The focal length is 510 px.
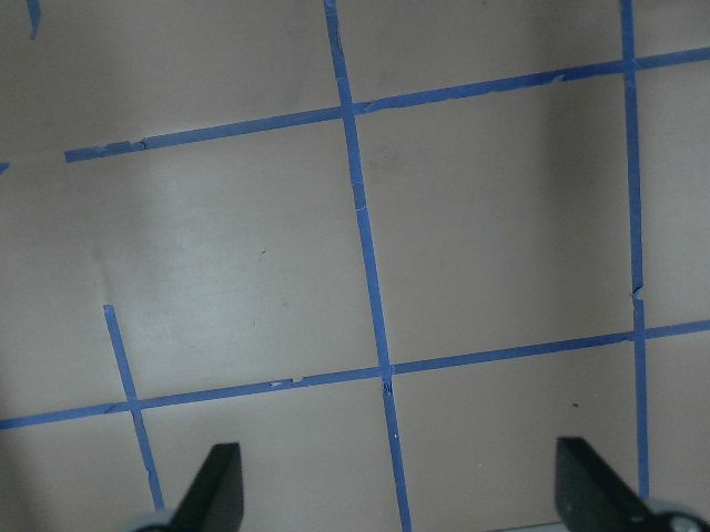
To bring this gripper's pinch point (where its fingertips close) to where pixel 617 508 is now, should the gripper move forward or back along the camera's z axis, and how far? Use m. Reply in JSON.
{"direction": "back", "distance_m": 0.049}

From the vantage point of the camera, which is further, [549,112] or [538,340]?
[538,340]

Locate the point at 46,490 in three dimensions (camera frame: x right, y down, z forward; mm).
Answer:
(-321, 232, 518)

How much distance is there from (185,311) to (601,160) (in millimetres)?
396

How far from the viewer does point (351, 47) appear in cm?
42.6

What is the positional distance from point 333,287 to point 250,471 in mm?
209

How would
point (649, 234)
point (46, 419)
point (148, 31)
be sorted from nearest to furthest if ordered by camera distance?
point (148, 31)
point (649, 234)
point (46, 419)

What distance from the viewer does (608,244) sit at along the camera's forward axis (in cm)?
46.0

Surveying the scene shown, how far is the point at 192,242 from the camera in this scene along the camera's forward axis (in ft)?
1.51

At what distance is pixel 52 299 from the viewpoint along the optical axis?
47.2 centimetres

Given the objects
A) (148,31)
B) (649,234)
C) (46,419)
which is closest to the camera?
(148,31)

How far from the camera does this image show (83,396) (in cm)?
49.3

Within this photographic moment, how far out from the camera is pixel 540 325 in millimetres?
476

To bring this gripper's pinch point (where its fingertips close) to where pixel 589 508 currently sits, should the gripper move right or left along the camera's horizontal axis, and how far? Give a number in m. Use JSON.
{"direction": "right", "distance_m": 0.045}

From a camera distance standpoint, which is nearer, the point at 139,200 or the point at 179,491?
the point at 139,200

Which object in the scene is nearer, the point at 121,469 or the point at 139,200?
the point at 139,200

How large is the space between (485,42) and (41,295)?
453 mm

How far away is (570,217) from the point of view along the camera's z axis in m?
0.46

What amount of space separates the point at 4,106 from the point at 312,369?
1.159 ft

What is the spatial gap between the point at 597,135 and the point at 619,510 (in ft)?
1.30

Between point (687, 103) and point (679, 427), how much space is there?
12.01 inches

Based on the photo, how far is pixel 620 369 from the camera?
48.5 centimetres

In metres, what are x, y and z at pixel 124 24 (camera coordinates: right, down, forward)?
(-0.196, -0.197, 0.422)

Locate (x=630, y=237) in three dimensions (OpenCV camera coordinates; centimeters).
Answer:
(24.1, -2.2, 45.8)

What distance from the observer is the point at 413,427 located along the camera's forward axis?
0.50 m

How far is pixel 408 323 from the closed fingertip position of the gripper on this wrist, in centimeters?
31.9

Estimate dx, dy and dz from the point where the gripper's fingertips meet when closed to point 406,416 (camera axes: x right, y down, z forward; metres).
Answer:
(0.033, 0.089, 0.337)
